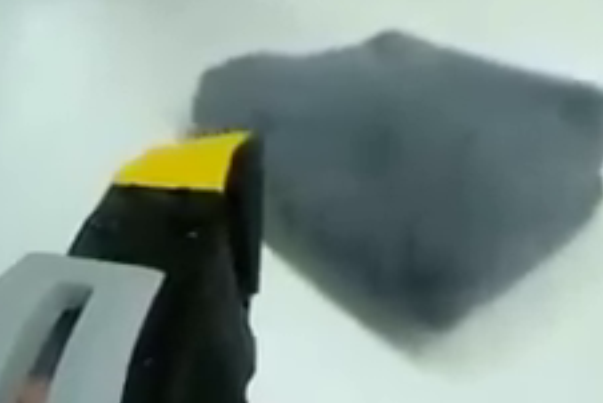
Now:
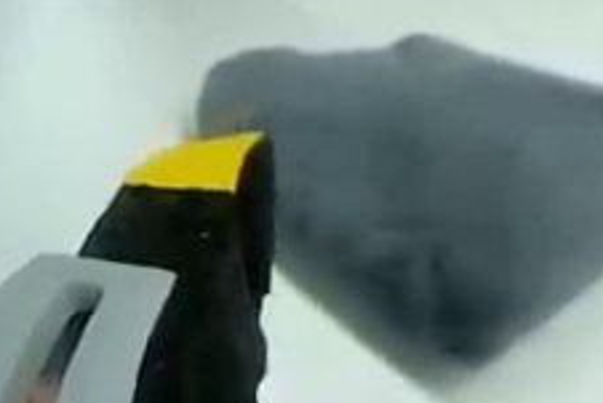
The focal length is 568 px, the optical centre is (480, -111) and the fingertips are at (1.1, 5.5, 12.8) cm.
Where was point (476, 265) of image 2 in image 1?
[438, 240]
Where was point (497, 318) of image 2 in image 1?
[461, 288]
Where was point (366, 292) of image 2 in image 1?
[347, 265]
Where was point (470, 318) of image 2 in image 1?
[434, 286]
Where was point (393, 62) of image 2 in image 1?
[368, 59]
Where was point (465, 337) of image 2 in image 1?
[432, 303]
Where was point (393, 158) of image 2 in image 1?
[369, 148]
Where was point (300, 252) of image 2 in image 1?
[289, 233]
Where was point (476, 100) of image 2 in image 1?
[445, 92]
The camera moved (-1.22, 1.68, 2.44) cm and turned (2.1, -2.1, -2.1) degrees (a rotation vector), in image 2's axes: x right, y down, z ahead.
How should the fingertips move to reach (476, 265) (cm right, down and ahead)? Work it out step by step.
Match in image 1: (438, 240)
Lens distortion: too large to triangulate
Depth: about 15.8 cm
Right of the camera: about -0.1 cm
Down from the camera: about 12.4 cm
From the fingertips = (right, down, depth) - fingertips = (-0.1, 12.4, 15.8) - (1.1, 5.5, 12.8) = (-1.2, 6.9, 3.0) cm
Is that point where the fingertips would close? no
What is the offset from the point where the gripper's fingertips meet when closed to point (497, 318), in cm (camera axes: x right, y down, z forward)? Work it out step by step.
Match in image 1: (461, 288)
Lens distortion: too large to triangulate
Depth: about 14.3 cm
Right of the camera: about 0.6 cm
Down from the camera: about 13.7 cm
From the fingertips = (right, down, depth) - fingertips = (0.6, 13.7, 14.3) - (1.1, 5.5, 12.8) = (-0.5, 8.2, 1.5) cm
Is that point where the fingertips would close? no
